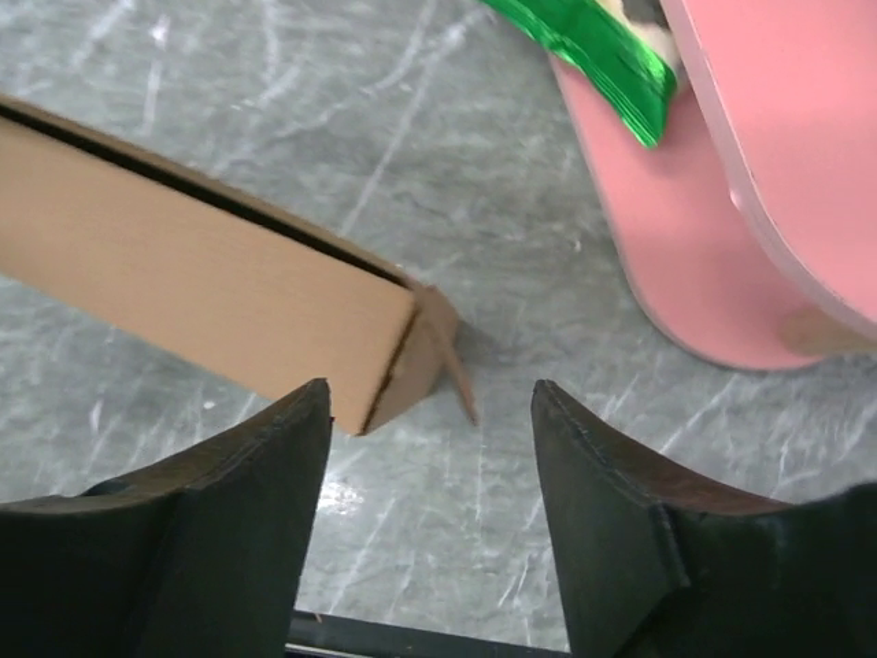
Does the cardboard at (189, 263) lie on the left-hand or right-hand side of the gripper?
left
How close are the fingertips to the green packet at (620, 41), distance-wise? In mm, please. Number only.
262
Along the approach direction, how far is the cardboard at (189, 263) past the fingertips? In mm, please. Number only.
69
